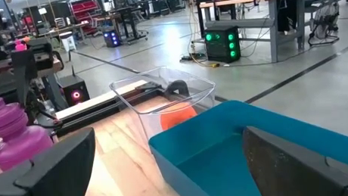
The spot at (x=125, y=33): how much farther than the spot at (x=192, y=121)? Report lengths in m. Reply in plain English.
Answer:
5.3 m farther.
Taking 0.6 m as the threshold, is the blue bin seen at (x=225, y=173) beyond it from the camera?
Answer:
no
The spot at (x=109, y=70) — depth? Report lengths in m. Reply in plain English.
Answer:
4.2 m or so.
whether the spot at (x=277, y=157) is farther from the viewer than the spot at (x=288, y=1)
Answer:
no
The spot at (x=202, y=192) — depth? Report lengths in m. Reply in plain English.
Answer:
That's 0.3 m.
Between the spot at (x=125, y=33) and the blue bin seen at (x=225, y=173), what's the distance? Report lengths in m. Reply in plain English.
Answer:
They're about 5.7 m apart.
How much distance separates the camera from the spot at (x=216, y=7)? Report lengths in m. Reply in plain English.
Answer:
I'd estimate 3.7 m.
